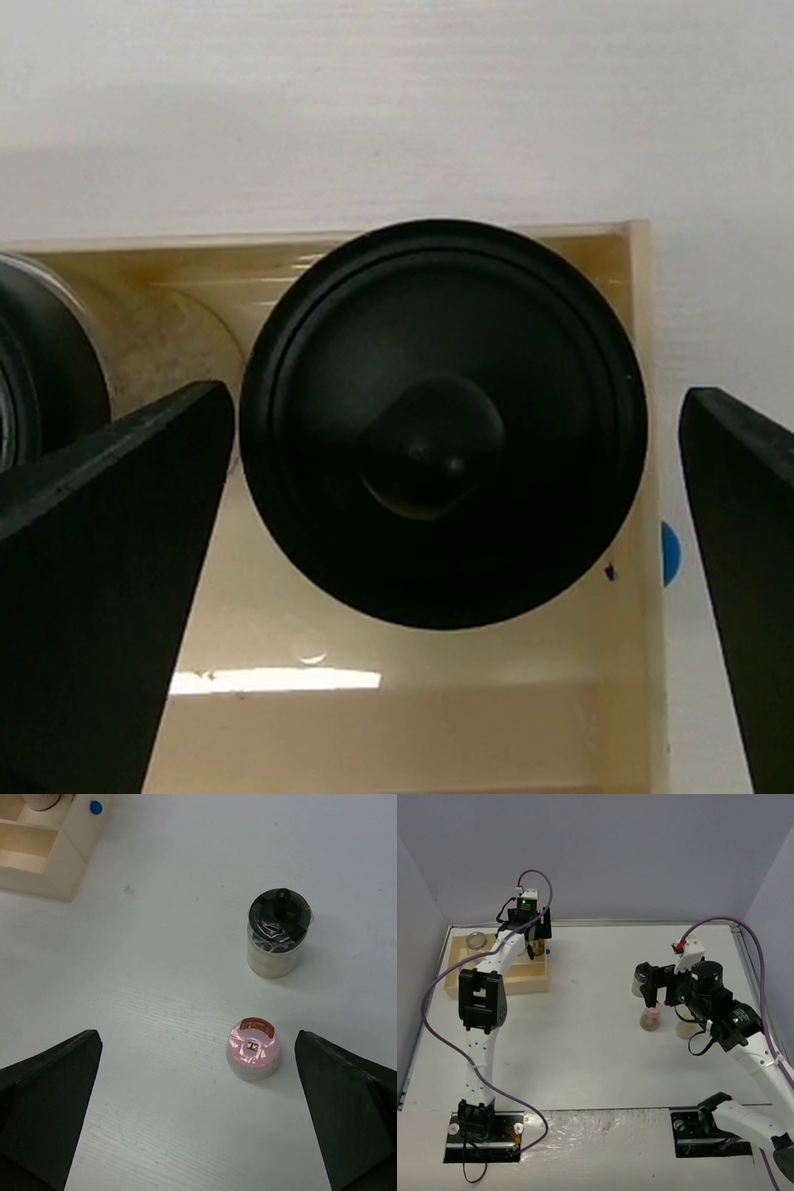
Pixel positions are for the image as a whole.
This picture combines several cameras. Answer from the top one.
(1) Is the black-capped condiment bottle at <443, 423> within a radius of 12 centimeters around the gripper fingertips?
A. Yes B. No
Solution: A. Yes
